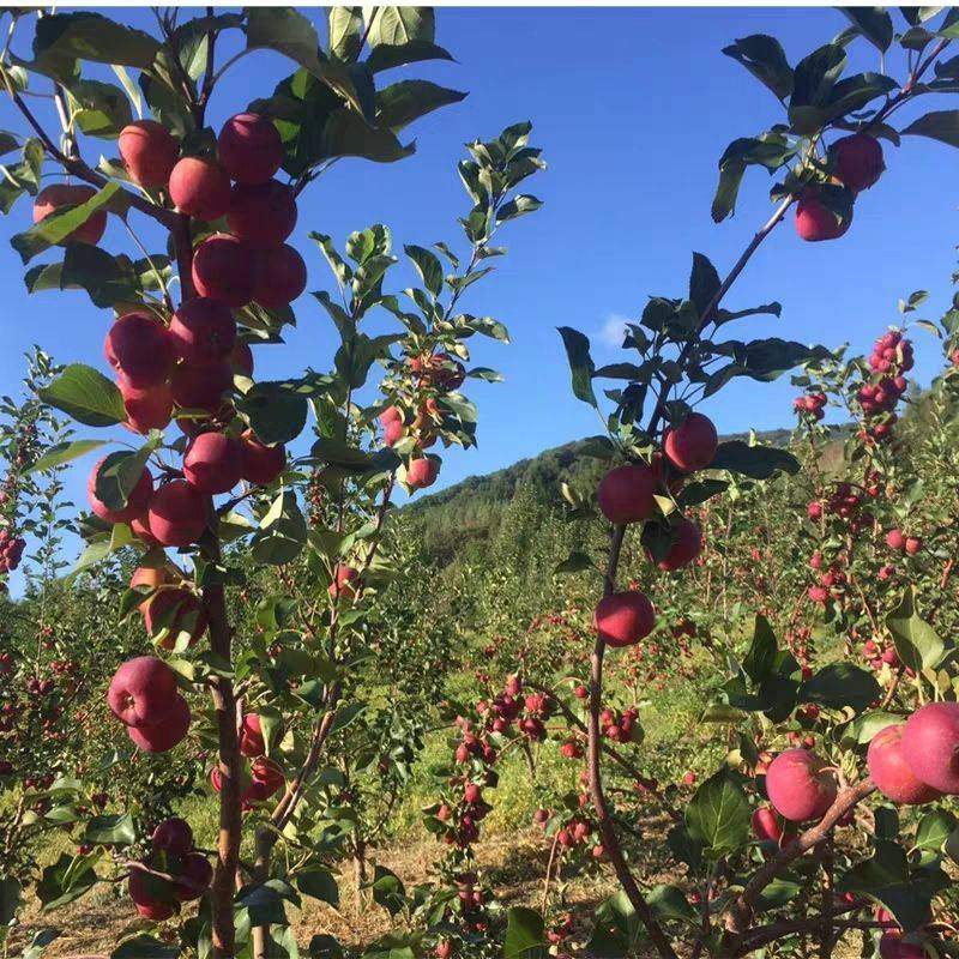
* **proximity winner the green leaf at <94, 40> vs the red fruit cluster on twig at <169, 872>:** the green leaf
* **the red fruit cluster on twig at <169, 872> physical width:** 0.107 meters
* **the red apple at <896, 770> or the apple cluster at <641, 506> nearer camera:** the red apple
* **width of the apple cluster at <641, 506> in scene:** 0.115 meters
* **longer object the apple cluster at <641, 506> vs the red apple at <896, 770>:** the apple cluster
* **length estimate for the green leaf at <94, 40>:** 0.105 meters
